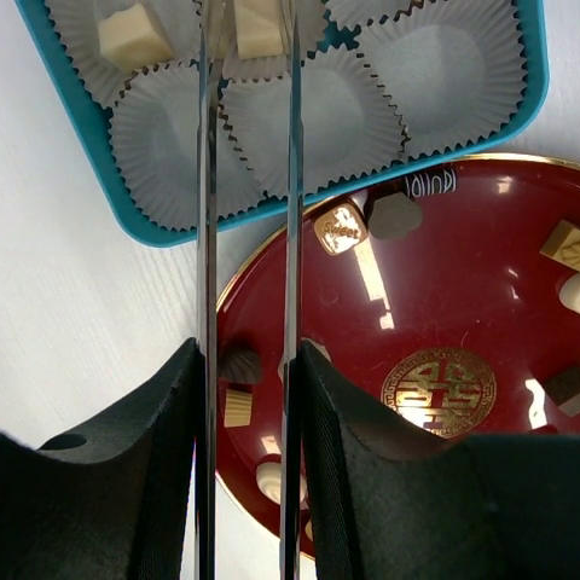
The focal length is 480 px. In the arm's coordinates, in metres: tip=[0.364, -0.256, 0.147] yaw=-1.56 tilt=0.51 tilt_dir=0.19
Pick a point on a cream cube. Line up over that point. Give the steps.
Cream cube: at (132, 41)
Spot straight below the gripper: (270, 247)
Offset right in the picture ≈ -0.063 m
Offset up in the picture ≈ 0.099 m
Picture right, in the arm's axes = (cos(yaw), sin(yaw)) = (cos(-1.56), sin(-1.56)) = (0.011, -1.000)
Picture up, in the arm's axes = (-sin(yaw), cos(yaw)) = (1.000, 0.011)
Move = offset right × picture right + offset up × picture up = -0.063 × (0.011, -1.000) + 0.099 × (1.000, 0.011) = (0.098, 0.064) m
Goal = tip + move = (0.364, -0.256) + (0.098, 0.064) = (0.462, -0.192) m
Distance to move = √(0.098² + 0.064²) = 0.117 m
Already lined up (within 0.02 m)? 0.117 ≥ 0.02, so no
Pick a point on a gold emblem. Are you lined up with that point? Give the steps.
Gold emblem: at (441, 389)
Spot straight below the gripper: (270, 247)
Offset right in the picture ≈ 0.108 m
Offset up in the picture ≈ -0.092 m
Picture right, in the arm's axes = (cos(yaw), sin(yaw)) = (cos(-1.56), sin(-1.56)) = (0.011, -1.000)
Picture up, in the arm's axes = (-sin(yaw), cos(yaw)) = (1.000, 0.011)
Move = offset right × picture right + offset up × picture up = 0.108 × (0.011, -1.000) + (-0.092) × (1.000, 0.011) = (-0.091, -0.109) m
Goal = tip + move = (0.364, -0.256) + (-0.091, -0.109) = (0.273, -0.365) m
Distance to move = √((-0.091)² + (-0.109)²) = 0.142 m
Lined up (within 0.02 m)? 0.142 ≥ 0.02, so no
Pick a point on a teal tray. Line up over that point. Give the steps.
Teal tray: at (90, 120)
Spot straight below the gripper: (270, 247)
Offset right in the picture ≈ -0.081 m
Offset up in the picture ≈ 0.065 m
Picture right, in the arm's axes = (cos(yaw), sin(yaw)) = (cos(-1.56), sin(-1.56)) = (0.011, -1.000)
Picture up, in the arm's axes = (-sin(yaw), cos(yaw)) = (1.000, 0.011)
Move = offset right × picture right + offset up × picture up = -0.081 × (0.011, -1.000) + 0.065 × (1.000, 0.011) = (0.064, 0.082) m
Goal = tip + move = (0.364, -0.256) + (0.064, 0.082) = (0.428, -0.174) m
Distance to move = √(0.064² + 0.082²) = 0.104 m
Already lined up (within 0.02 m)? 0.104 ≥ 0.02, so no
